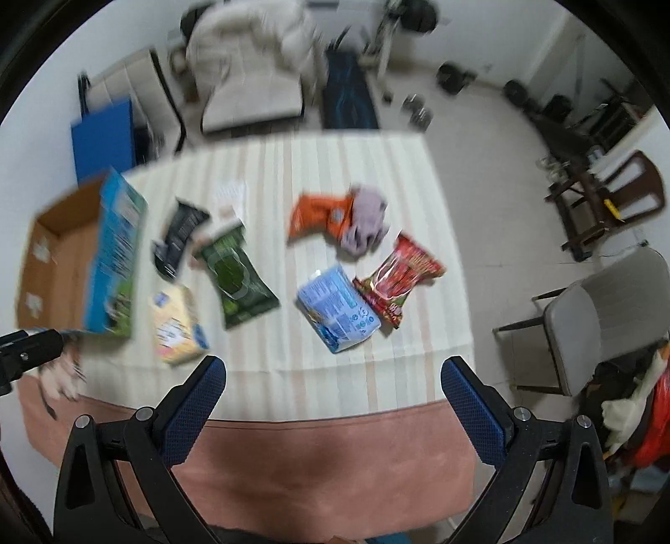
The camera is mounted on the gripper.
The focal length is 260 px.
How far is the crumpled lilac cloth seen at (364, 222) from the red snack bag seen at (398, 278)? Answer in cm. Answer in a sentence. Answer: The Euclidean distance from the crumpled lilac cloth seen at (364, 222) to the red snack bag seen at (398, 278) measures 8.8 centimetres.
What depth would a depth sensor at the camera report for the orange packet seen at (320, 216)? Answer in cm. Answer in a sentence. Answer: The orange packet seen at (320, 216) appears at a camera distance of 35.2 centimetres.
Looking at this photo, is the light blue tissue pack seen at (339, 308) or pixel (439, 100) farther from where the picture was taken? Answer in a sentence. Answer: For the light blue tissue pack seen at (339, 308) versus pixel (439, 100), the deeper object is pixel (439, 100).
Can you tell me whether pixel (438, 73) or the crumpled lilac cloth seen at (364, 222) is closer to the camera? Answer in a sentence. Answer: Measured from the camera, the closer of pixel (438, 73) and the crumpled lilac cloth seen at (364, 222) is the crumpled lilac cloth seen at (364, 222).
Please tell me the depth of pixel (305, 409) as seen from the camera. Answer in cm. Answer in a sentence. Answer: In this image, the depth of pixel (305, 409) is roughly 31.9 centimetres.
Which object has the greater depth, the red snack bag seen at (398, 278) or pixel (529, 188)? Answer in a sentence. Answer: In terms of distance to the camera, between the red snack bag seen at (398, 278) and pixel (529, 188) the larger belongs to pixel (529, 188).
